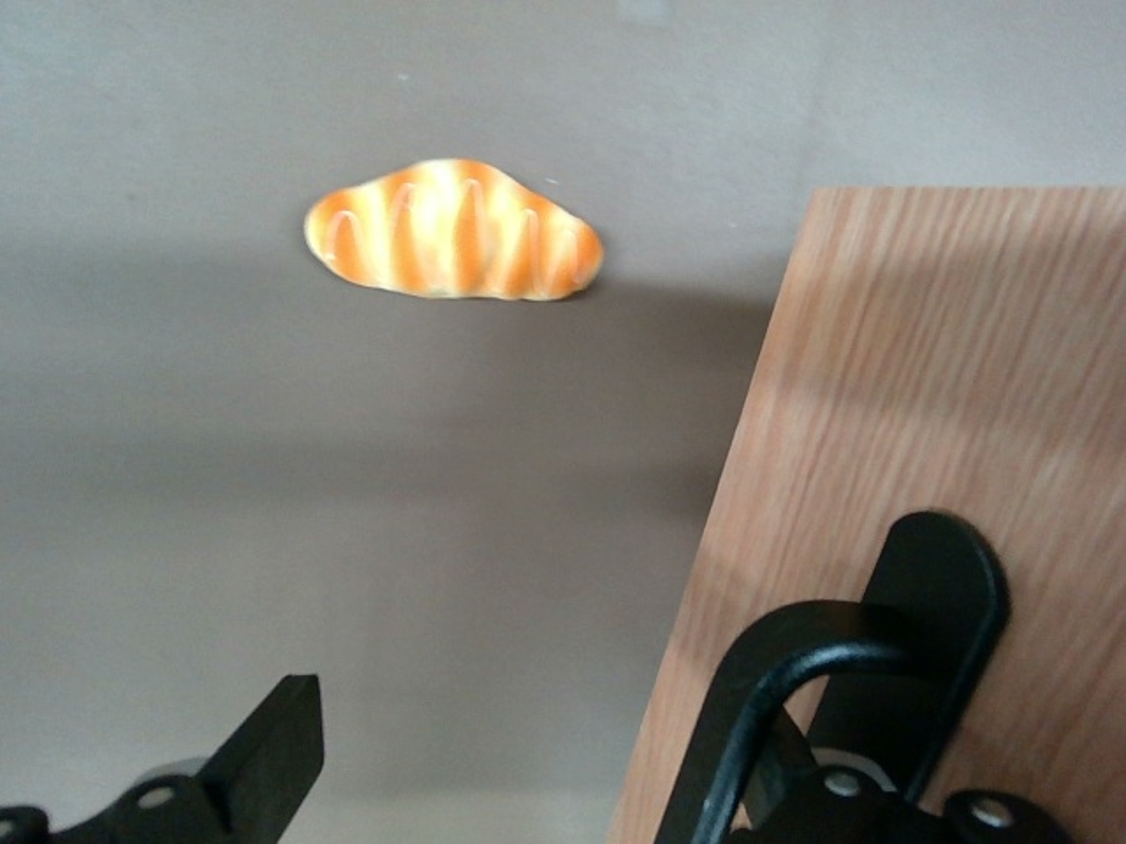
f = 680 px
(1) would the striped orange bread roll be more than 5 in across
True or false?
Solution: false
(2) Distance from camera: which is greater, the handle or the striped orange bread roll?
Solution: the striped orange bread roll
(3) Give me the direct distance from the striped orange bread roll at (454, 231) to the handle at (801, 676). I need it in inches. Round it.
Solution: approx. 9 in
